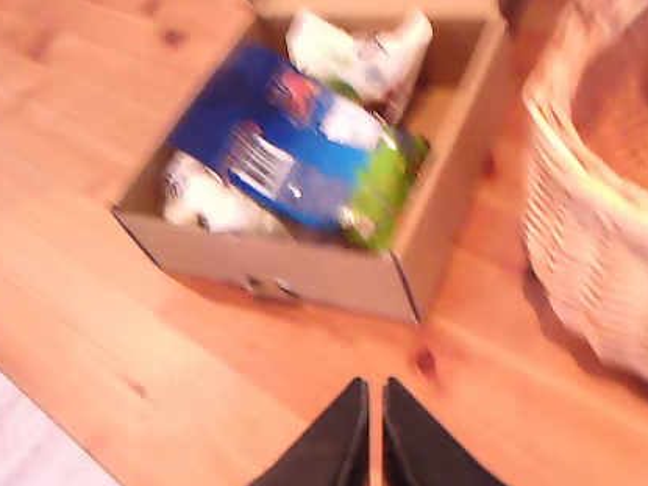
- the dark blue bag seen at 275,147 depth estimate: 0.439 m
- the green-and-white bag seen at 386,185 camera distance: 0.430 m
- the white bag seen at 361,55 camera range: 0.475 m
- est. distance the point at 470,10 to the white bag seen at 361,55: 0.077 m
- the point at 47,296 to the green-and-white bag seen at 386,185 straight line: 0.259 m
- depth of the point at 531,192: 0.328 m
